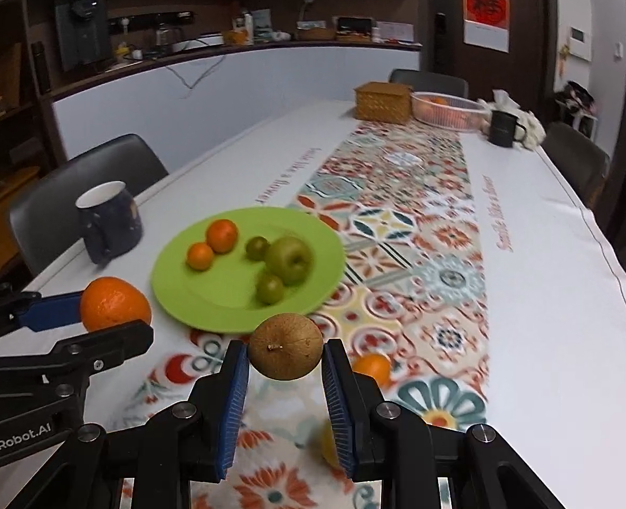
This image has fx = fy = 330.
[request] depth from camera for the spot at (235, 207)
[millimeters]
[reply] Around 495 millimeters.
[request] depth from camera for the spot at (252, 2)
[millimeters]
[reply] Around 1866 millimeters.
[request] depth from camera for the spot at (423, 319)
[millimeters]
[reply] Around 307 millimeters.
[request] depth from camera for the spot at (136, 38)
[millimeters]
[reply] Around 1203 millimeters.
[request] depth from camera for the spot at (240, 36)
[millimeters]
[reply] Around 1546 millimeters.
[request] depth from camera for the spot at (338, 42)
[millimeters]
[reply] Around 1708 millimeters.
